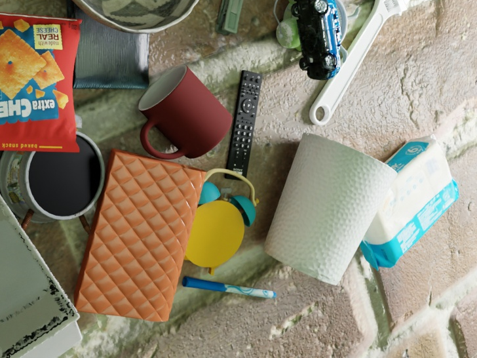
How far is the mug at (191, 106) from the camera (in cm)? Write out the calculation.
Edges: (148, 87), (208, 152)
Actual size across the line of sight ~ 10.0 cm
Size in the image = sqrt((208 - 148)**2 + (152 - 87)**2) = 88 px
Focal length ~ 600 px
Distance from the camera = focal length * actual size / size in the image = 600 * 10.0 / 88 = 68.2 cm
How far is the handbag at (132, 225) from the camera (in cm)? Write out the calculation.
Edges: (160, 159), (120, 316)
Actual size across the line of sight ~ 18.1 cm
Size in the image = sqrt((160 - 120)**2 + (316 - 159)**2) = 162 px
Distance from the camera = focal length * actual size / size in the image = 600 * 18.1 / 162 = 67.0 cm
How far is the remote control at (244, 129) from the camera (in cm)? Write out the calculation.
Edges: (252, 72), (236, 171)
Actual size across the line of sight ~ 12.9 cm
Size in the image = sqrt((252 - 236)**2 + (171 - 72)**2) = 100 px
Distance from the camera = focal length * actual size / size in the image = 600 * 12.9 / 100 = 77.4 cm
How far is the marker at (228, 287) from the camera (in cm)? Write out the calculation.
Edges: (182, 281), (276, 294)
Actual size across the line of sight ~ 12.3 cm
Size in the image = sqrt((276 - 182)**2 + (294 - 281)**2) = 95 px
Distance from the camera = focal length * actual size / size in the image = 600 * 12.3 / 95 = 77.7 cm
